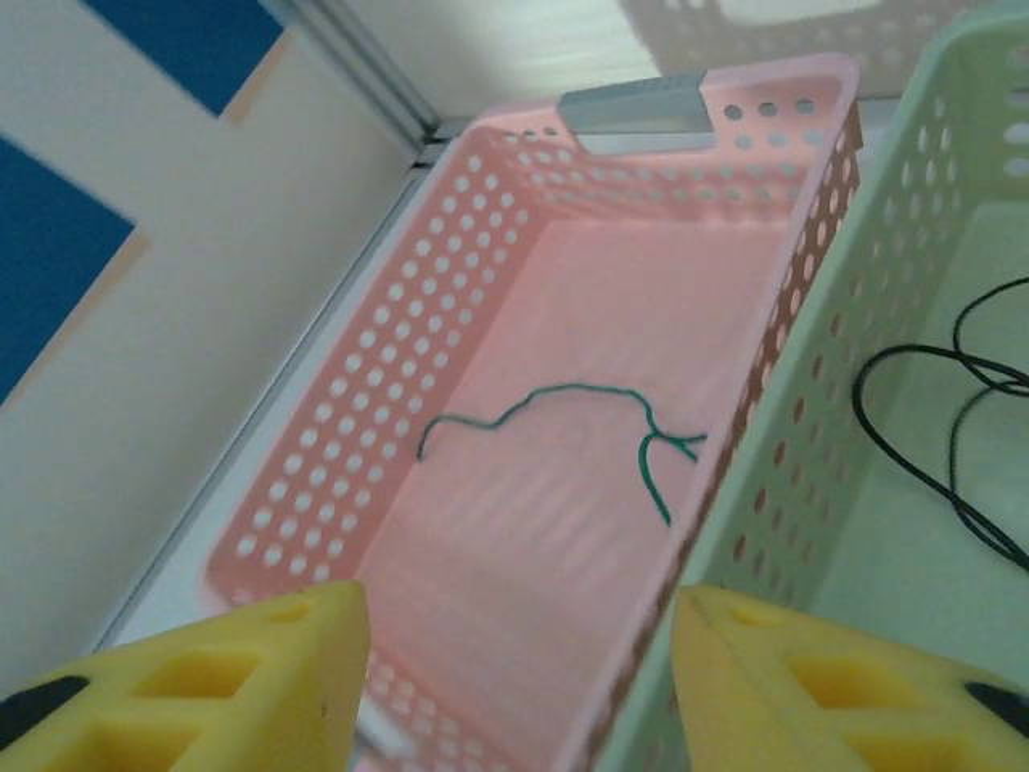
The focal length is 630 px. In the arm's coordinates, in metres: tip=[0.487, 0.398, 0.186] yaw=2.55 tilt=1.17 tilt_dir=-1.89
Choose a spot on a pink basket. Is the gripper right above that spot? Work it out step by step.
Pink basket: at (322, 465)
Where the gripper would land: (779, 733)
Offset right in the picture: about -0.188 m
Offset up in the picture: about 0.127 m
Picture right, in the arm's axes = (cos(yaw), sin(yaw)) = (cos(2.55), sin(2.55)) = (-0.830, 0.558)
Picture up, in the arm's axes = (-sin(yaw), cos(yaw)) = (-0.558, -0.830)
Move = offset right * picture right + offset up * picture up = -0.188 * (-0.830, 0.558) + 0.127 * (-0.558, -0.830) = (0.085, -0.210) m
New position = tip + move = (0.487, 0.398) + (0.085, -0.210) = (0.572, 0.188) m
Distance to move = sqrt(0.085^2 + (-0.210)^2) = 0.227 m
Lined up (within 0.02 m)? 0.227 >= 0.02, so no
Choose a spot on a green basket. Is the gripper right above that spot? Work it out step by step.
Green basket: at (836, 322)
Where the gripper would land: (779, 733)
Offset right in the picture: about 0.056 m
Offset up in the picture: about 0.101 m
Picture right, in the arm's axes = (cos(yaw), sin(yaw)) = (cos(2.55), sin(2.55)) = (-0.830, 0.558)
Picture up, in the arm's axes = (-sin(yaw), cos(yaw)) = (-0.558, -0.830)
Move = offset right * picture right + offset up * picture up = 0.056 * (-0.830, 0.558) + 0.101 * (-0.558, -0.830) = (-0.103, -0.053) m
New position = tip + move = (0.487, 0.398) + (-0.103, -0.053) = (0.384, 0.345) m
Distance to move = sqrt((-0.103)^2 + (-0.053)^2) = 0.116 m
Lined up (within 0.02 m)? 0.116 >= 0.02, so no
